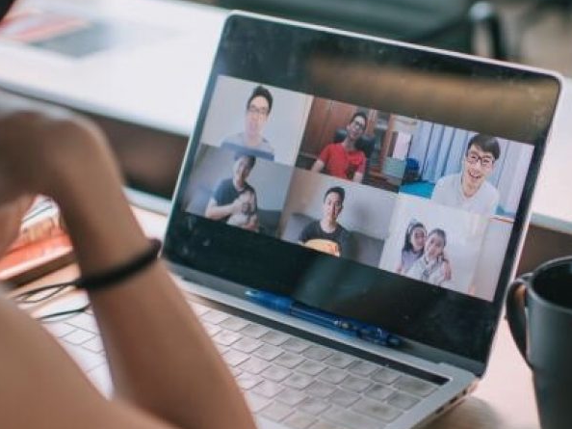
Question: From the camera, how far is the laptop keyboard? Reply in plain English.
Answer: The range from the camera to the laptop keyboard is 3.9 feet.

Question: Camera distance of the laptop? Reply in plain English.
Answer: Measured from the camera, the laptop is 4.1 feet away.

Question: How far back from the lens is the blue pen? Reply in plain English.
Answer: The camera sees the blue pen at a depth of 4.1 feet.

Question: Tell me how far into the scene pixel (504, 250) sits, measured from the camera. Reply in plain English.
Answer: The z-distance from the camera to pixel (504, 250) is 3.9 feet.

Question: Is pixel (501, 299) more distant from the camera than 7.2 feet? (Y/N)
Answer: N

